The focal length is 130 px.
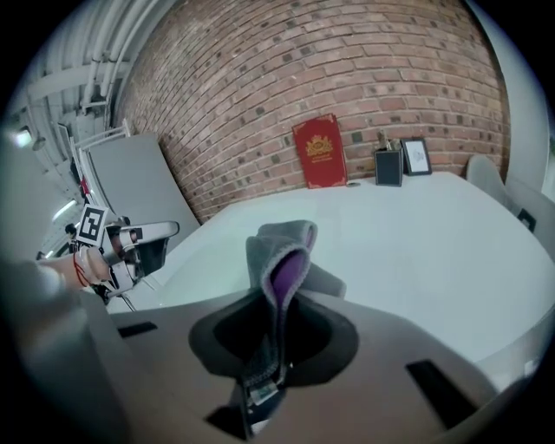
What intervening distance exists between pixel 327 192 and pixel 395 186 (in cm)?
24.7

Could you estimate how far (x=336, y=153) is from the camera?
0.433m

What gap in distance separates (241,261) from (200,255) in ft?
0.646

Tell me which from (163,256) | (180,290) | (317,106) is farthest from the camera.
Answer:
(317,106)

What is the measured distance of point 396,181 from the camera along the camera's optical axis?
0.335 metres

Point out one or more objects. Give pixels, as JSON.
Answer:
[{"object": "cloth", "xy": [283, 238]}]

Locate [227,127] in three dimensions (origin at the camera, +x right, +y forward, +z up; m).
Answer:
(-0.272, 0.567, 0.493)

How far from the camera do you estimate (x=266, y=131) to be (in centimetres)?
53.2

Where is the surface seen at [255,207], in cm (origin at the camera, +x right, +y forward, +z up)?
(-11.6, 60.7, 6.9)

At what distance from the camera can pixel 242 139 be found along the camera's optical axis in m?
0.583

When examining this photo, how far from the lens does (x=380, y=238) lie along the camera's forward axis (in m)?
0.225

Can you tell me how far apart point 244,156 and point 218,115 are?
0.276m

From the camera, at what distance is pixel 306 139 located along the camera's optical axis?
0.456 metres

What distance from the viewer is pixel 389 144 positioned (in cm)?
31.1

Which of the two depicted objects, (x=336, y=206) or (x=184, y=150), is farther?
(x=184, y=150)

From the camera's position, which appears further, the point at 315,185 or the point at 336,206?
the point at 315,185

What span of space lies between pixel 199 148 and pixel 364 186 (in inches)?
36.43

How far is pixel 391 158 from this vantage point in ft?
1.015
